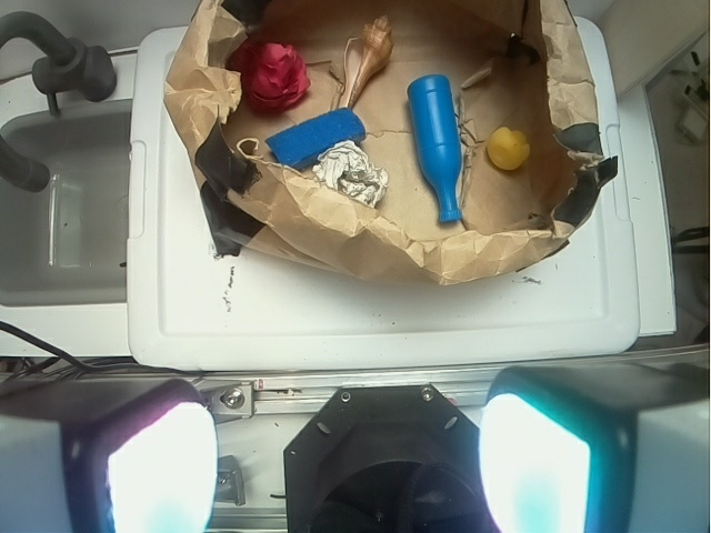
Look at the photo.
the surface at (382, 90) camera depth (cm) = 28.6
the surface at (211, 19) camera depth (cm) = 19.7
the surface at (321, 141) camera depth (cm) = 26.1
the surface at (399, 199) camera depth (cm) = 27.9
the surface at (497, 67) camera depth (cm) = 27.9
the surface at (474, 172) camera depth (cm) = 27.8
